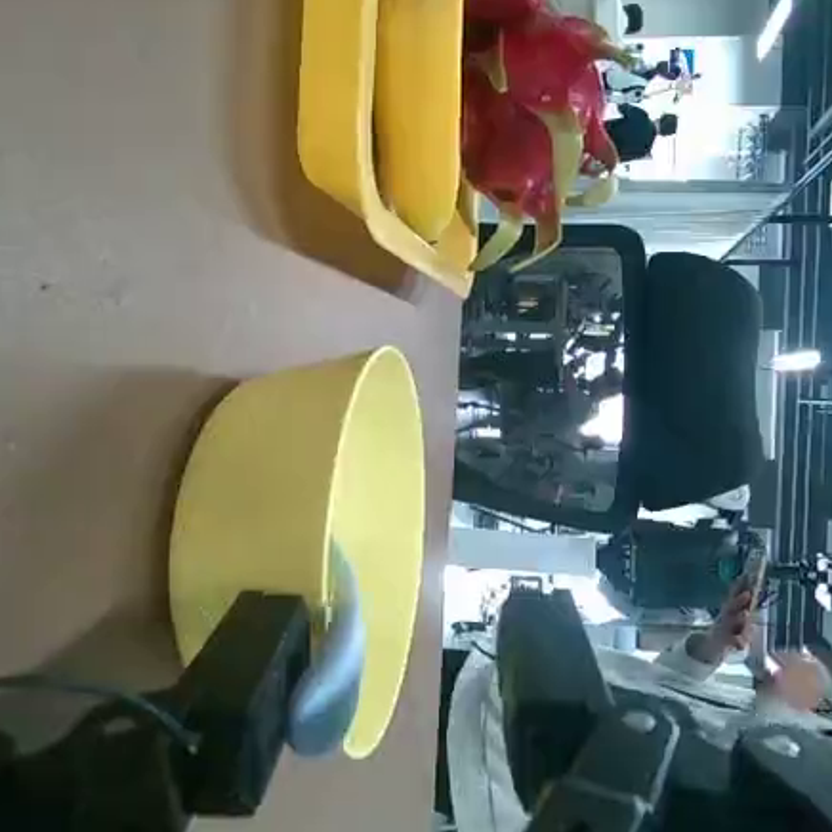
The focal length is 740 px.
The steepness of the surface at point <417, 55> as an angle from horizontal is 77°.
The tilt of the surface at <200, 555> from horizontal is 74°.
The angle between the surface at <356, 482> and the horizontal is 62°.
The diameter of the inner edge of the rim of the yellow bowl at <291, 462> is 113 mm.
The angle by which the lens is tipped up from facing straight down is 78°.
